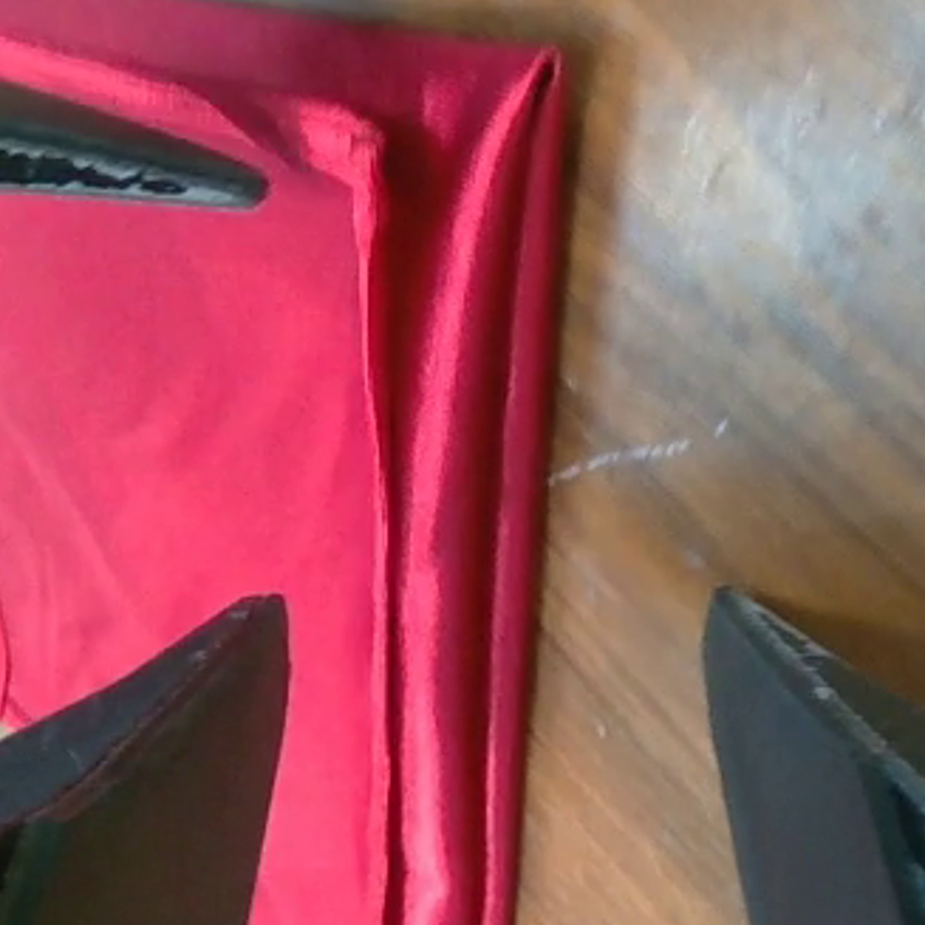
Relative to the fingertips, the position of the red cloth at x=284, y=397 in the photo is higher.
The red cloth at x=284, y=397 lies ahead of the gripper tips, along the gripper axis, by 0.064 m.
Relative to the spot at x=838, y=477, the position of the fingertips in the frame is lower.
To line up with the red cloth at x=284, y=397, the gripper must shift left.
